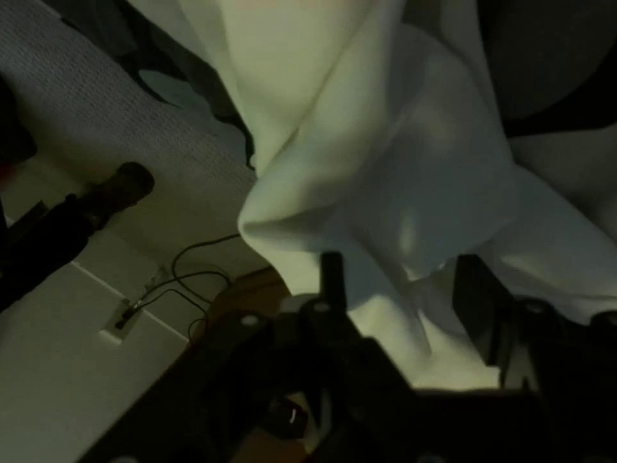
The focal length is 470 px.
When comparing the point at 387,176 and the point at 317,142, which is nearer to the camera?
the point at 317,142

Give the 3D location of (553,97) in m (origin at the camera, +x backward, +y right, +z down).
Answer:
(-0.154, 0.080, -0.044)

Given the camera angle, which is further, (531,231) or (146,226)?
(146,226)

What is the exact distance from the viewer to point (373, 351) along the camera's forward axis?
9.9 cm

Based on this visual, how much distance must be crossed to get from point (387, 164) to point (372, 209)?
0.058 feet

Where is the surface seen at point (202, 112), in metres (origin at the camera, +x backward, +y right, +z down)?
(-0.271, -0.061, -0.069)

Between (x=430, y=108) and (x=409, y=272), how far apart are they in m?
0.06

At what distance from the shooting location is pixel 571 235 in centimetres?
17.6

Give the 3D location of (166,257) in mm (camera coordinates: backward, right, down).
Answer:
(-1655, -499, 91)

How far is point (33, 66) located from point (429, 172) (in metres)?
1.40

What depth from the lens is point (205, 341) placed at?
0.11 meters

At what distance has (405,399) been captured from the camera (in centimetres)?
8.4

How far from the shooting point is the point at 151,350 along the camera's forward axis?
1570 millimetres

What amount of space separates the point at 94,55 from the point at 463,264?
4.089 ft

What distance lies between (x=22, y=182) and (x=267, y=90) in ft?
5.38

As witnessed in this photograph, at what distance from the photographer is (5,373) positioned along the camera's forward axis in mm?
1309

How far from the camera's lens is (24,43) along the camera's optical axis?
120.4 cm

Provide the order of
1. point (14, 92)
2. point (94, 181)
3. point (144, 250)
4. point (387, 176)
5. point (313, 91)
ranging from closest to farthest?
1. point (313, 91)
2. point (387, 176)
3. point (14, 92)
4. point (94, 181)
5. point (144, 250)

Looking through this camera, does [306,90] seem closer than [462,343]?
Yes

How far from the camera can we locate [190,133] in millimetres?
1246

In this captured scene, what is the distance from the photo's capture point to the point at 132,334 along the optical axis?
1.55 meters

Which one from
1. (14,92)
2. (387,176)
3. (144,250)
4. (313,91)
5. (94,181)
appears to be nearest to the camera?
(313,91)

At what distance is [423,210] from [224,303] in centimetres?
139.5
